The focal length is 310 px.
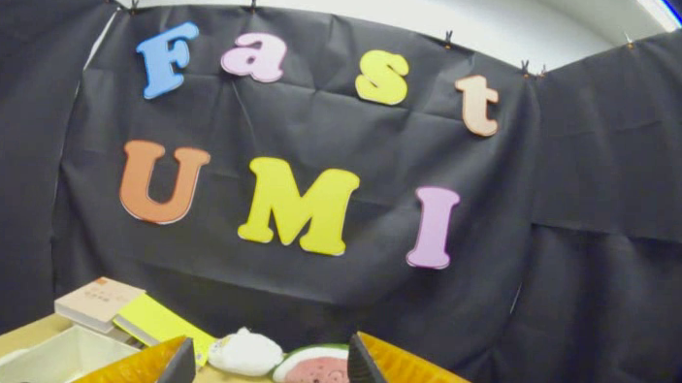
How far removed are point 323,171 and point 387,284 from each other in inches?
12.11

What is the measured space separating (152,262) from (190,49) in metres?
0.619

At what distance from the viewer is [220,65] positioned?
0.663 meters

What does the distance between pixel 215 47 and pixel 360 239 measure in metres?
0.641

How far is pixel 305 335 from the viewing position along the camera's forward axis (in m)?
0.600

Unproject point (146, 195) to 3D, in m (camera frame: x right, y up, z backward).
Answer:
(-0.432, -0.004, -0.606)

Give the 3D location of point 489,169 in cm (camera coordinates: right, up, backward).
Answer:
(36.3, 6.6, -69.5)

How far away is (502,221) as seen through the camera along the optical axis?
689 millimetres

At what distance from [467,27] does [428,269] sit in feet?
2.632

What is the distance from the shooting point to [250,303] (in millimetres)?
599

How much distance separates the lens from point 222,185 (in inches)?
24.97

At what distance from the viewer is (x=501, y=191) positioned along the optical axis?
700 mm

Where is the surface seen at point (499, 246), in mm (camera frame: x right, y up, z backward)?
(390, -141, -676)

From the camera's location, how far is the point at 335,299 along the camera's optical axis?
0.617 meters

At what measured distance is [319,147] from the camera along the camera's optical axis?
662mm

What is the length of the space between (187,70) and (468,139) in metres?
0.706

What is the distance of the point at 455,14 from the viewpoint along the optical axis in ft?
2.550

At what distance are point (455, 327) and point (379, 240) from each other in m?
0.315
